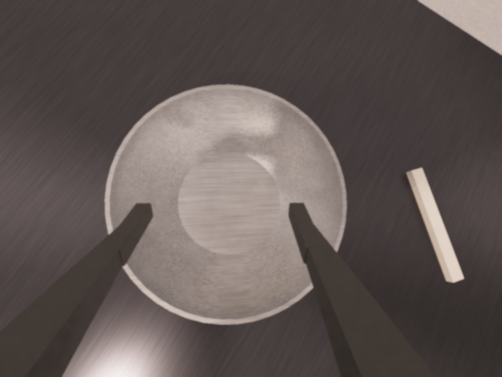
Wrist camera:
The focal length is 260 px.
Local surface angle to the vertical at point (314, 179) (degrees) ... 44
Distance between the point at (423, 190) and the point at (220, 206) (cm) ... 18
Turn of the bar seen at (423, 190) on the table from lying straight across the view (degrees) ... 74
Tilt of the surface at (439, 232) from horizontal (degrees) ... 1
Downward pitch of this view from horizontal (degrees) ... 78
